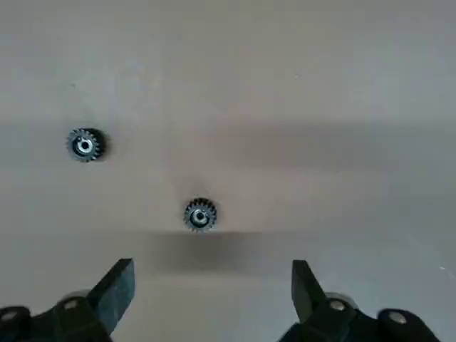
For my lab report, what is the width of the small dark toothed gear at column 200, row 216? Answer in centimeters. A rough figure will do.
2
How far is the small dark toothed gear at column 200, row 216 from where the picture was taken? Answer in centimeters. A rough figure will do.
19
